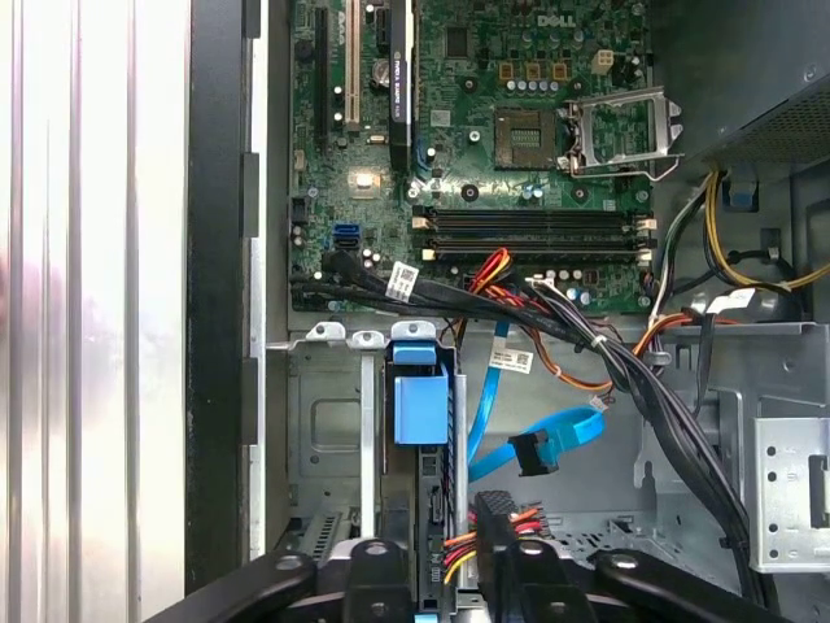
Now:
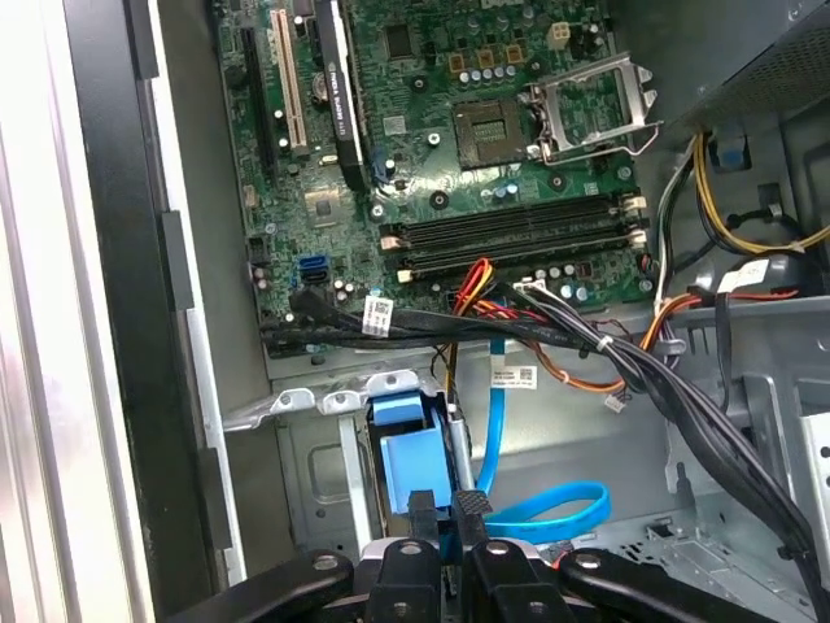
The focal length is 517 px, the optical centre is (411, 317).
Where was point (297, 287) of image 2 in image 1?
[329, 249]
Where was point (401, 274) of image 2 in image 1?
[425, 252]
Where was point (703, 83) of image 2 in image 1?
[724, 125]
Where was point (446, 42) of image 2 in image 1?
[500, 50]
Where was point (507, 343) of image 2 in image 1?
[510, 330]
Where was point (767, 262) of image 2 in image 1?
[753, 291]
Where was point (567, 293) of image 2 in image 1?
[572, 296]
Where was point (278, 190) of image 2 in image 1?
[326, 158]
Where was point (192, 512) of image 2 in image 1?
[230, 407]
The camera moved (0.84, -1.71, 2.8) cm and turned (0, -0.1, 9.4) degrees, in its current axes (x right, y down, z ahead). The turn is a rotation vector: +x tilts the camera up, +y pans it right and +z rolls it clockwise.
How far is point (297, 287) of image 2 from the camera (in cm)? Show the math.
In image 1: (329, 249)
Lens distortion: small
Corrected for the turn = (329, 249) rotated by (0, 0.1, -9.4) degrees = (320, 263)
Shift in y = 263 - 287 = -24 px
Pixels from centre = 263 - 317 = -54 px
Depth = (focal length · move down - pixels from centre · move ahead) / shift = (517 · (-1.71) - (-54) · 2.8) / (-24) = (-884.07 - (-151.2)) / (-24) = -732.87 / (-24) = 30.5 cm
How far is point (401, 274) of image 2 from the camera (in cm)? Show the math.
In image 1: (425, 252)
Lens distortion: small
Corrected for the turn = (425, 252) rotated by (0, 0.1, -9.4) degrees = (415, 251)
Shift in y = 251 - 274 = -23 px
Pixels from centre = 251 - 317 = -66 px
Depth = (focal length · move down - pixels from centre · move ahead) / shift = (517 · (-1.71) - (-66) · 2.8) / (-23) = (-884.07 - (-184.8)) / (-23) = -699.27 / (-23) = 30.4 cm
